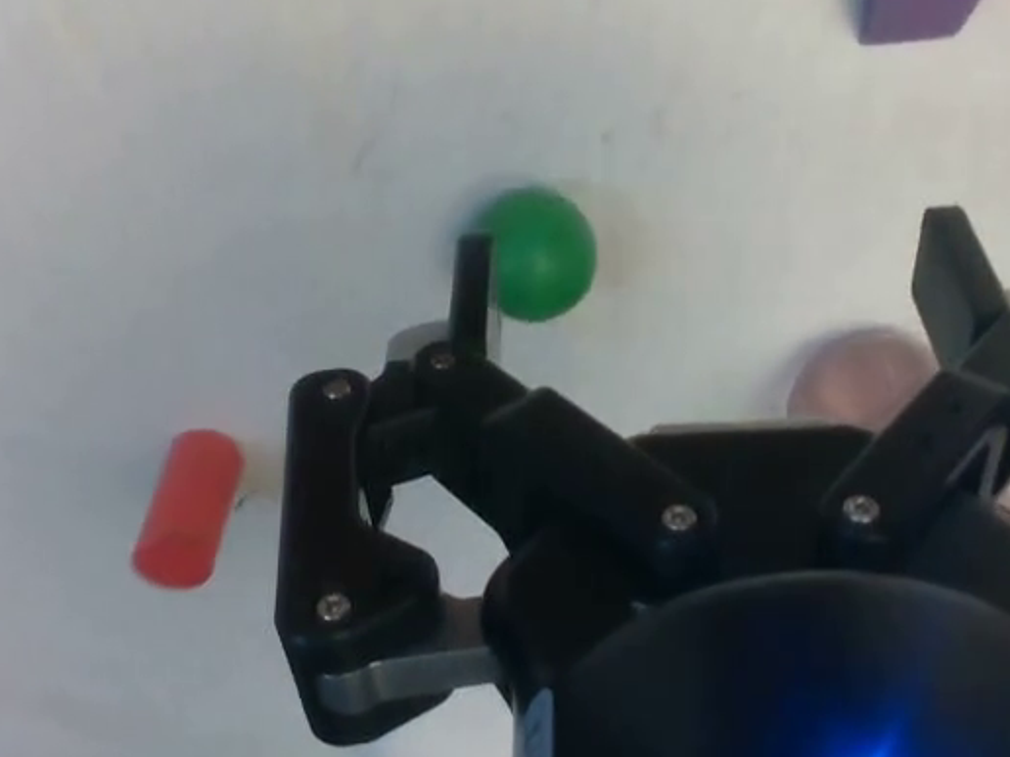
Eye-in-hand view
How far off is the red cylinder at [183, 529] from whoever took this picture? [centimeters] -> Looks like 43.7 centimeters.
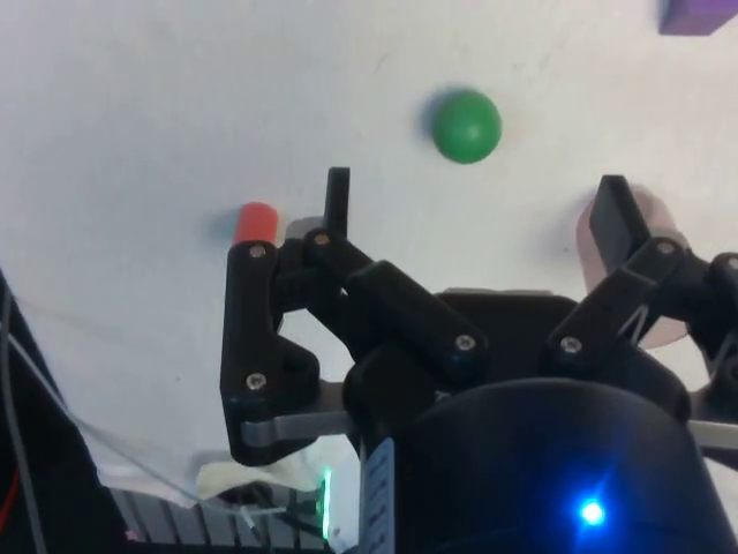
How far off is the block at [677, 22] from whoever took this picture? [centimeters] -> Looks like 38.7 centimeters.
